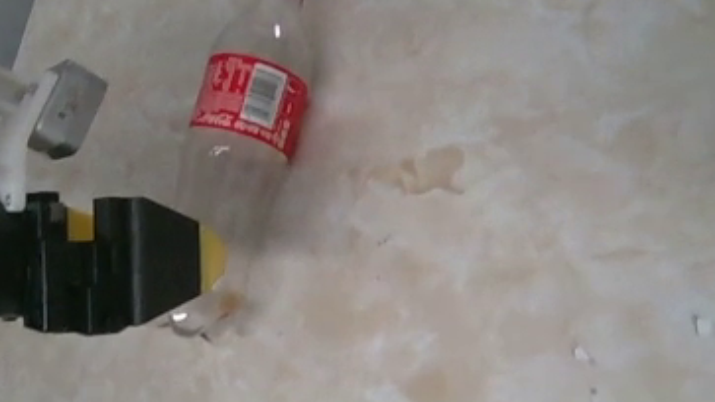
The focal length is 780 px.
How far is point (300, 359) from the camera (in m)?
0.433
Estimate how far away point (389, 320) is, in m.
0.403
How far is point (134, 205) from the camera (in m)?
0.346
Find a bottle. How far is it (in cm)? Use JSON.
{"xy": [253, 93], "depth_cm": 43.3}
